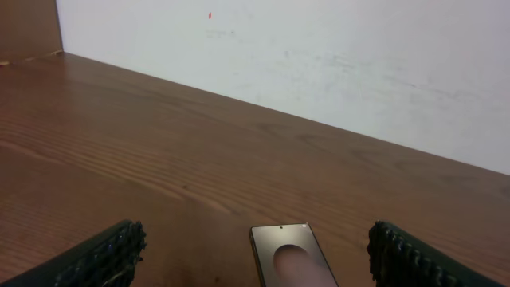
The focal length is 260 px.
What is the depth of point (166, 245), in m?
0.265
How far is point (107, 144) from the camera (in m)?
0.374
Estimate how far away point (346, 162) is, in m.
0.493
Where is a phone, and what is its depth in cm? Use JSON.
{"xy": [292, 266], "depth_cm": 26.7}
